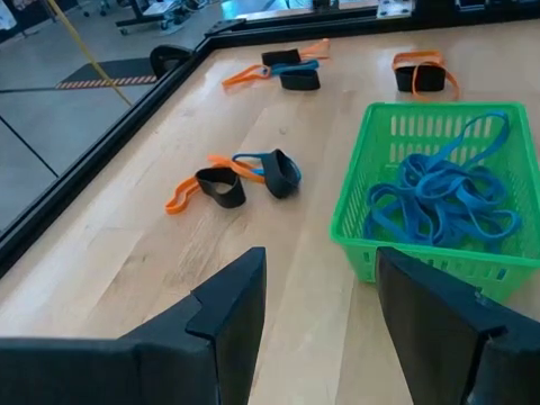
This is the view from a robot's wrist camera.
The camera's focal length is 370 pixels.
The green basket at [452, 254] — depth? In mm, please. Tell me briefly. Depth: 178 mm.
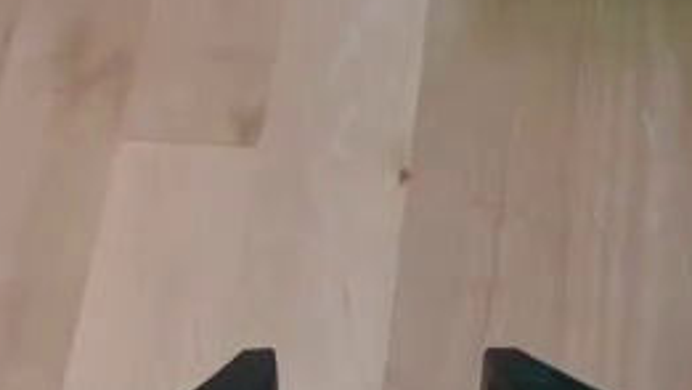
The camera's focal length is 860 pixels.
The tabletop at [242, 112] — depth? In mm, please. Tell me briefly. Depth: 274 mm.
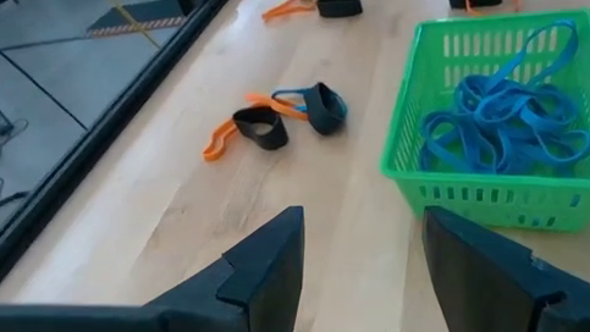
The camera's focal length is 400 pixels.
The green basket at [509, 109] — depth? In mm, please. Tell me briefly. Depth: 227 mm.
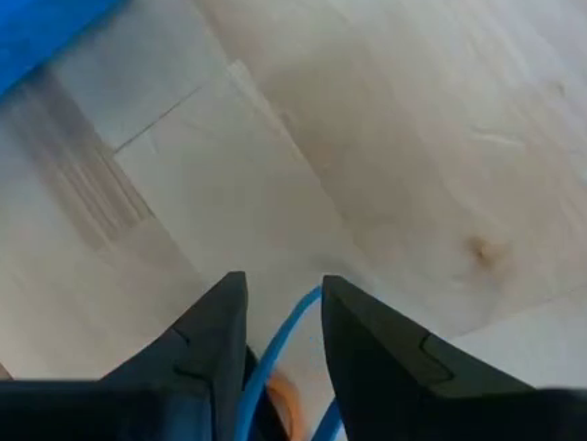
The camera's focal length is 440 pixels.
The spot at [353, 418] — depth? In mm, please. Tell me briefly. Depth: 88 mm.
